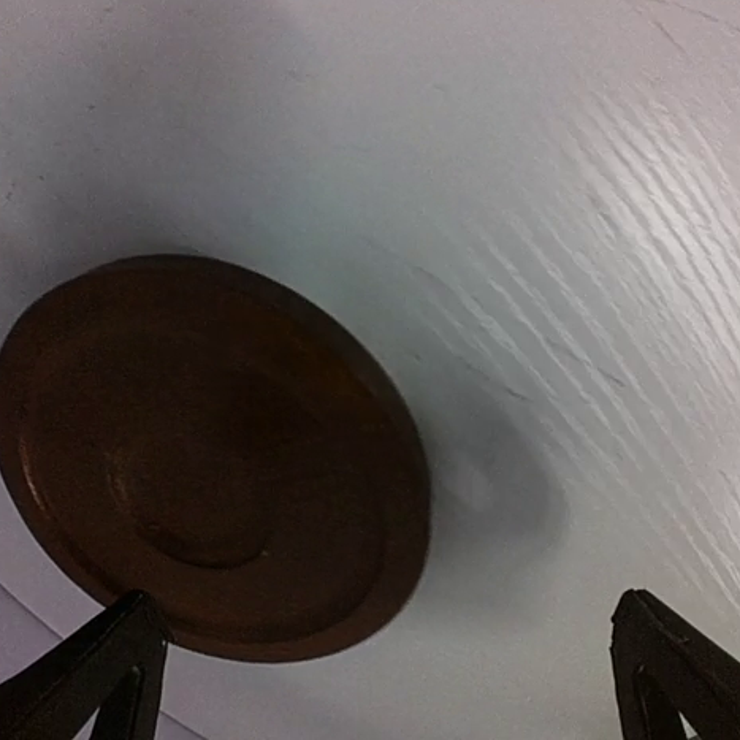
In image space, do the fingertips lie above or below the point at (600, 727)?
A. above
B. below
A.
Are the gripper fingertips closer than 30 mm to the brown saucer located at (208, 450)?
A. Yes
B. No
B.
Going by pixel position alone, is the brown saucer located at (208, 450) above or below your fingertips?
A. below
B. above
B.
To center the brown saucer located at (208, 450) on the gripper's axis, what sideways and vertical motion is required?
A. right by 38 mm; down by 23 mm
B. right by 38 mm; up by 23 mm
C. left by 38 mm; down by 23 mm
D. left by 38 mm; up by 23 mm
D.
